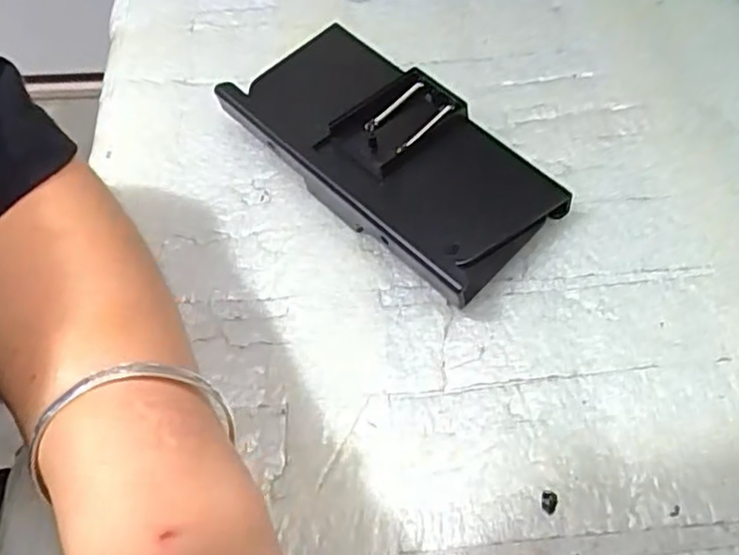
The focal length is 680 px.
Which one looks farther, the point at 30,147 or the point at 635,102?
the point at 635,102

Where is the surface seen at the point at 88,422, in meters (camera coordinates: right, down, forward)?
(-0.073, 0.038, 0.178)

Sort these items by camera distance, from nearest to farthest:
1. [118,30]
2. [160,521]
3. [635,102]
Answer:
[160,521] < [635,102] < [118,30]

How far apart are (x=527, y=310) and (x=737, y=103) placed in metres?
0.181

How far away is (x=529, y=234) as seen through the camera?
12.03 inches

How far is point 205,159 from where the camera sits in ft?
1.137

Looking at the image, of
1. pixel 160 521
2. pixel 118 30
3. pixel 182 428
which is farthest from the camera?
pixel 118 30

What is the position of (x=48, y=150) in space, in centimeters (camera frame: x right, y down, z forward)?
(-11.2, -4.4, 23.9)

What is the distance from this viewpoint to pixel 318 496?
0.840 feet

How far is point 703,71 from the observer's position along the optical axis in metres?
0.380

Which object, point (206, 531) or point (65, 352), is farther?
point (65, 352)

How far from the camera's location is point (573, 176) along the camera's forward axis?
34.1 cm

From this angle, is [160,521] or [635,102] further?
[635,102]

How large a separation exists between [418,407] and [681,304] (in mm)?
126

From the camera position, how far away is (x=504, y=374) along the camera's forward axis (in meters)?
0.279

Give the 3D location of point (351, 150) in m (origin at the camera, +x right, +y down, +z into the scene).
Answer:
(-0.009, -0.061, 0.328)

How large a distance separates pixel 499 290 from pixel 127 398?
0.568 ft

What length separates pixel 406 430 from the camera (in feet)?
0.879

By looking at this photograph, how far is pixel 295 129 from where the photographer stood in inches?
13.41

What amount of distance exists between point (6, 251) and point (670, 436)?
246mm

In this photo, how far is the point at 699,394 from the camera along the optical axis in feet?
0.899

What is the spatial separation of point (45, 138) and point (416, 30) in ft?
0.847

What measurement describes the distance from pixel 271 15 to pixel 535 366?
26.2cm
